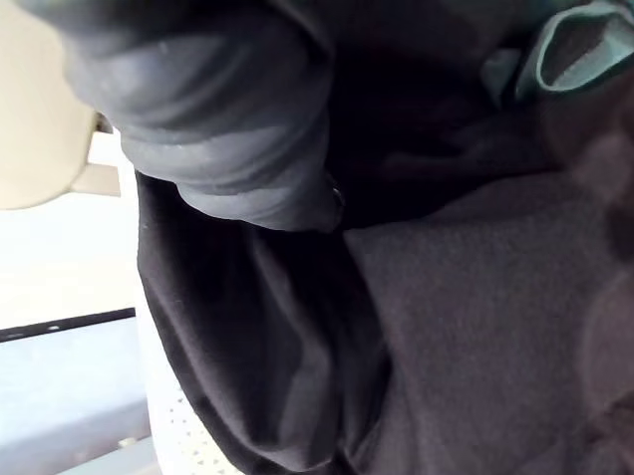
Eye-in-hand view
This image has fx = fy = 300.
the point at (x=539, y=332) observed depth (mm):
73
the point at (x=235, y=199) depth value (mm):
70
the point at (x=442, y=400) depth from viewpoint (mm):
75
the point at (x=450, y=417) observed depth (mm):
75
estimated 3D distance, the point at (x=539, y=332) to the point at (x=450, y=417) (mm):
31
